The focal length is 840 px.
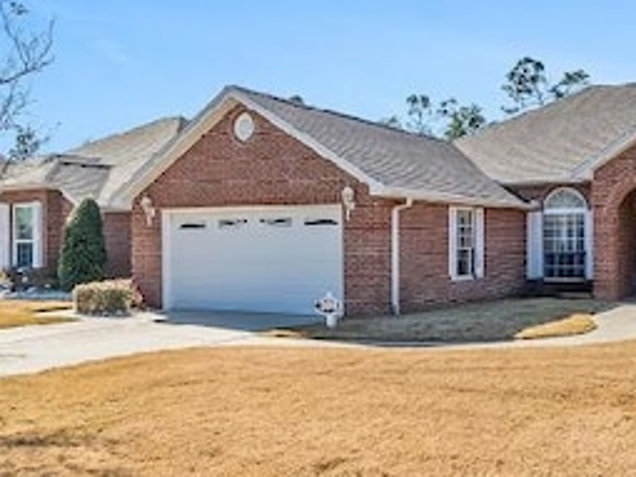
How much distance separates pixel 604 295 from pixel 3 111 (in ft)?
47.0

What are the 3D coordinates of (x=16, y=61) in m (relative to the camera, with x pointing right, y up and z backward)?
(-3.34, 2.03, -10.48)

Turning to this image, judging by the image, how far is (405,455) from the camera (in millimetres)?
6699

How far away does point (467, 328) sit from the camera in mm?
14825

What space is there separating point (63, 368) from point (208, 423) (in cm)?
457

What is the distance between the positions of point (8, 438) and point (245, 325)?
881cm

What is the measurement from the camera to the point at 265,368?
1129 cm

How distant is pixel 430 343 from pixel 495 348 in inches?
54.9

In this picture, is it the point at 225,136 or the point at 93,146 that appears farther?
the point at 93,146

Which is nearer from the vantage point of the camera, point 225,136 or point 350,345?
point 350,345

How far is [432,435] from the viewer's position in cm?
725

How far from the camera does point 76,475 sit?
6.78 metres

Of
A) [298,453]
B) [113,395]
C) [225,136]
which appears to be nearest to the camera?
[298,453]

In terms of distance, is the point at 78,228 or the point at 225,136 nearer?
the point at 225,136

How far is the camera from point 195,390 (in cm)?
992

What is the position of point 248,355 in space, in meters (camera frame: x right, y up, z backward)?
(-0.92, -1.68, -12.50)

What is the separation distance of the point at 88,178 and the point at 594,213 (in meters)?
17.4

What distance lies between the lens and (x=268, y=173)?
18791mm

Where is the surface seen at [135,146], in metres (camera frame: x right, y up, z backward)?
(-6.55, 3.48, -33.55)

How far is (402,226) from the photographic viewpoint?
1777 centimetres

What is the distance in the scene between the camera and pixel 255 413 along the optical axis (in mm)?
8568

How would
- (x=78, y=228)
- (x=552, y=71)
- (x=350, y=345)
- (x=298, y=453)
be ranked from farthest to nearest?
1. (x=552, y=71)
2. (x=78, y=228)
3. (x=350, y=345)
4. (x=298, y=453)

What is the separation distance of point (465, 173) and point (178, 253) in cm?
745
